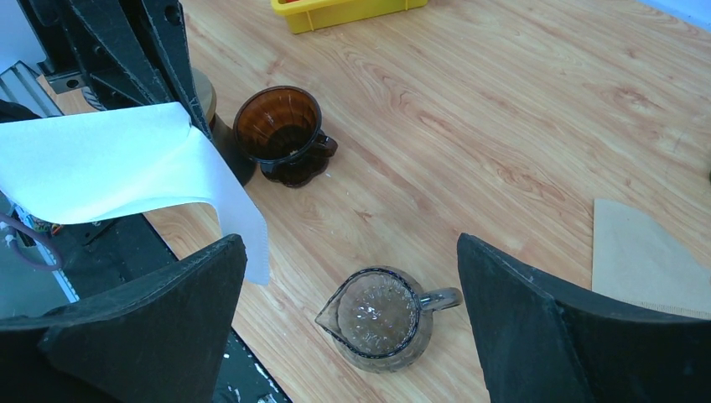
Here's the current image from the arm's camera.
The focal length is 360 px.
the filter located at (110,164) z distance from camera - 135 millimetres
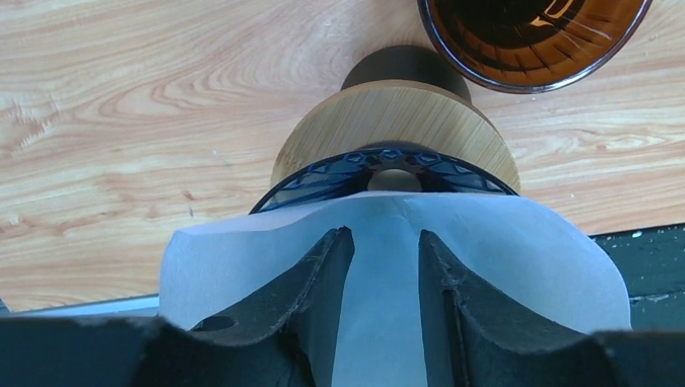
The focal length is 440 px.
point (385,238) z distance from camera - 138 millimetres
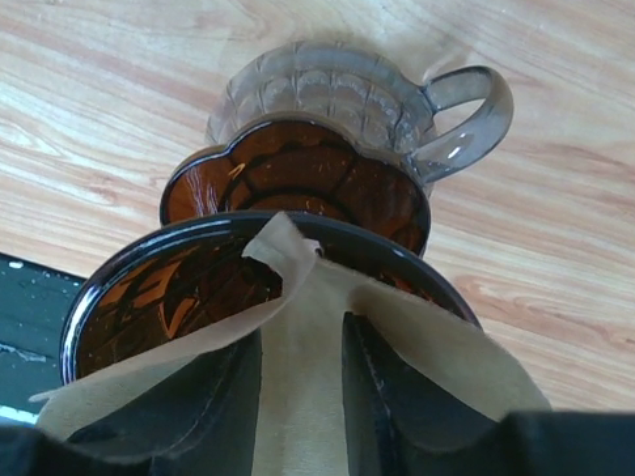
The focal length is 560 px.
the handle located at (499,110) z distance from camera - 197 millimetres
